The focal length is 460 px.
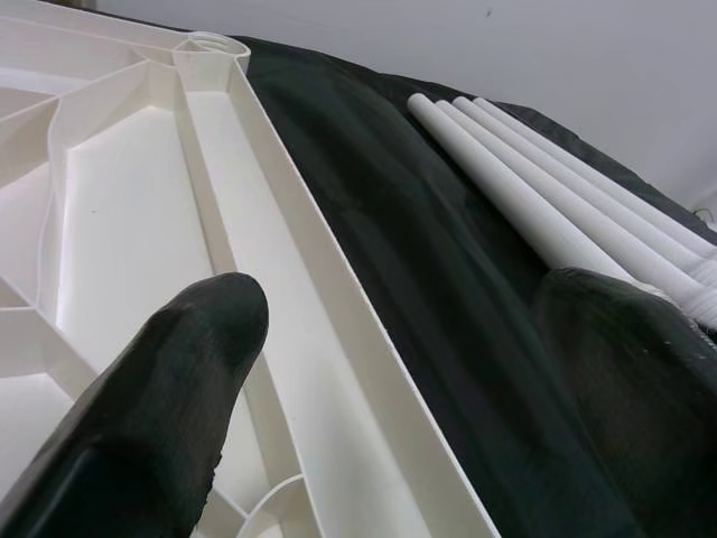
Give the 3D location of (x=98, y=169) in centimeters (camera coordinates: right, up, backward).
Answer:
(-15.6, 5.9, -26.6)

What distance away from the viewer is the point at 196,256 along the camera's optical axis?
0.804ft

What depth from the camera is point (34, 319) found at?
0.160 m

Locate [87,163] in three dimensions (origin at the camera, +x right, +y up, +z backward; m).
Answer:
(-0.163, 0.063, -0.268)

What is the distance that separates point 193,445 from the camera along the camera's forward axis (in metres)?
0.067

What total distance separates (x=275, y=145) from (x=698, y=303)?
317 millimetres

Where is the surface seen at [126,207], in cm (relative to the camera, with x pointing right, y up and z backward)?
(-13.1, 3.4, -25.0)

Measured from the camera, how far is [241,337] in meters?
0.087

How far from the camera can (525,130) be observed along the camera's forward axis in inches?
21.89

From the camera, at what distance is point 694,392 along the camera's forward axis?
0.200 ft

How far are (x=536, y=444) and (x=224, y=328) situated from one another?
0.206 meters

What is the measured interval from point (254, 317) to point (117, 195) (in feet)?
0.675

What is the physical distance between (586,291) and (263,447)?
0.135 metres

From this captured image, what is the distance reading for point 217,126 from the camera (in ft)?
1.090

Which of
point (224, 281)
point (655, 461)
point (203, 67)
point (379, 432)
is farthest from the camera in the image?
point (203, 67)

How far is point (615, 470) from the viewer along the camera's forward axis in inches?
2.85

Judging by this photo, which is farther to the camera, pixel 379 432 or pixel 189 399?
pixel 379 432

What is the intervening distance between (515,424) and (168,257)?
202 mm

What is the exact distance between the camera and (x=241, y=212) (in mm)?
275

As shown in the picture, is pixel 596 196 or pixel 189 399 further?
pixel 596 196

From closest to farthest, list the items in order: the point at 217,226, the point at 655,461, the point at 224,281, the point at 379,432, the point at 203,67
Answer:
the point at 655,461
the point at 224,281
the point at 379,432
the point at 217,226
the point at 203,67
